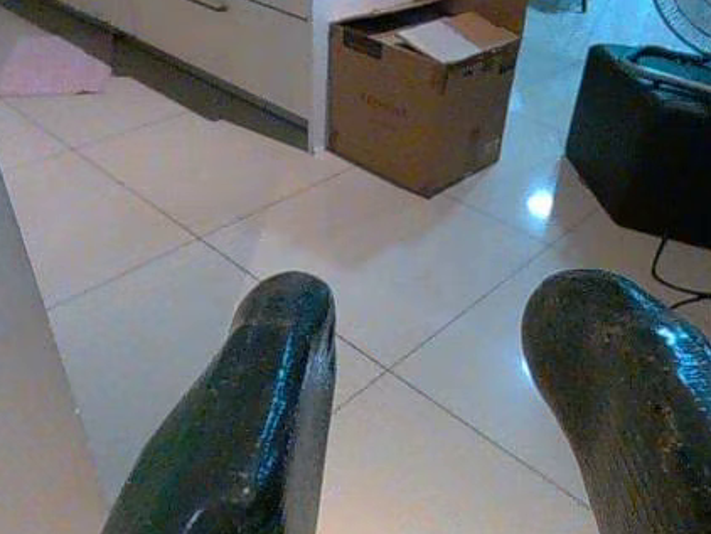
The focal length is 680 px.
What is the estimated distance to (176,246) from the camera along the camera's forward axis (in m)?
1.33

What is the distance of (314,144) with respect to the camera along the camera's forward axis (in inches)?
62.37

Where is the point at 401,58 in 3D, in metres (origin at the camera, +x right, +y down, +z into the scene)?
(0.093, -0.413, 1.335)

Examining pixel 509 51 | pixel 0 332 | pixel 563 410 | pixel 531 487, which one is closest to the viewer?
pixel 563 410

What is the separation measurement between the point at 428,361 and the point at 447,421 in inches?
4.80

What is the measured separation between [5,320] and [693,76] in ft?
4.13

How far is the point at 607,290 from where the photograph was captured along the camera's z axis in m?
0.09

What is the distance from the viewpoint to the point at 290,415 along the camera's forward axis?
0.222 ft

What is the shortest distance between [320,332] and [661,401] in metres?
0.04

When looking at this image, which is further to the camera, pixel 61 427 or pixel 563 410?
pixel 61 427

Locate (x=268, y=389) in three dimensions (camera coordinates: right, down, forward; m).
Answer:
(-0.009, 0.012, 0.069)

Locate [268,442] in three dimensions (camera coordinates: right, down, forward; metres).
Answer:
(-0.008, 0.016, 0.063)

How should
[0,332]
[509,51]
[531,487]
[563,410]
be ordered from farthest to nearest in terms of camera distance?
[509,51], [531,487], [0,332], [563,410]

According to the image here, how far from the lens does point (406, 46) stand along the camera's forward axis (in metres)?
1.34

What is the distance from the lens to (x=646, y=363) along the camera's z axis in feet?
0.23

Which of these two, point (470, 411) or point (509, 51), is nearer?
point (470, 411)

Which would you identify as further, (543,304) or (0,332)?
(0,332)

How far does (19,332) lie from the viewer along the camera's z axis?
22.96 inches

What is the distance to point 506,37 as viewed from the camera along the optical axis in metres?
1.40

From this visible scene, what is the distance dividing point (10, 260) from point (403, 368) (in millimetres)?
669

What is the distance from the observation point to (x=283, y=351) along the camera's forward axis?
7.5 centimetres

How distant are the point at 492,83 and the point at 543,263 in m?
0.41

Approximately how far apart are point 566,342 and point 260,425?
0.04 metres
